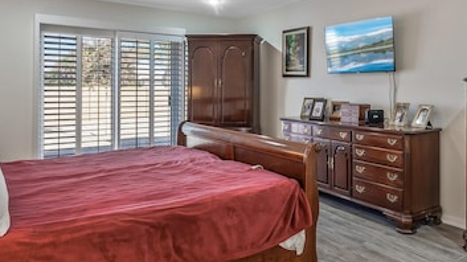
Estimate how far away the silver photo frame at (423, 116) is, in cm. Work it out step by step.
Endpoints: (422, 104), (422, 129)
Physical size ≈ 23.9 cm
Size in pixels = 129 - 104 = 25 px
Focal length ≈ 380 px
Distance from the camera = focal length · physical size / size in pixels = 380 · 23.9 / 25 = 363.3 cm
